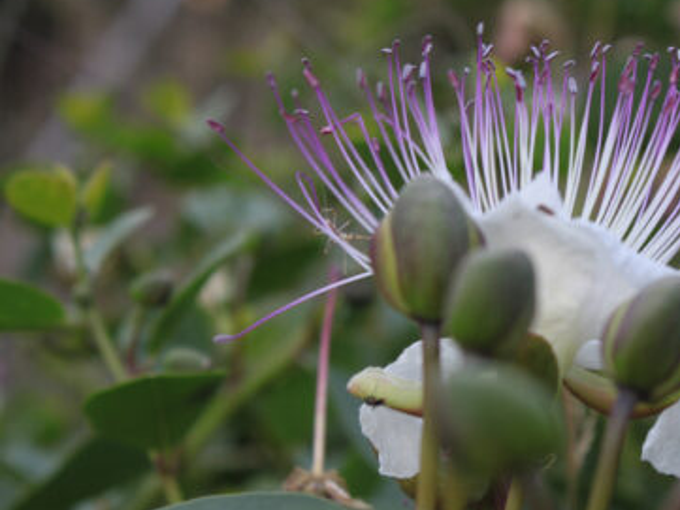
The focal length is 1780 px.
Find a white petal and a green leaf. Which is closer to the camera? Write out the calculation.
White petal: at (567, 266), depth: about 17.5 cm
Green leaf: at (151, 409), depth: about 21.7 cm
Compare the depths: 17.5 < 21.7
Closer: white petal
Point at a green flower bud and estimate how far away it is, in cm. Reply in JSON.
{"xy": [422, 249], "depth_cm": 15.8}
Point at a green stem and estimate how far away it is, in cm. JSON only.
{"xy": [428, 426], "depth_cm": 16.2}
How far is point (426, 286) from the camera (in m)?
0.159
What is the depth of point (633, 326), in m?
0.156
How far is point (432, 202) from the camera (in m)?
0.159
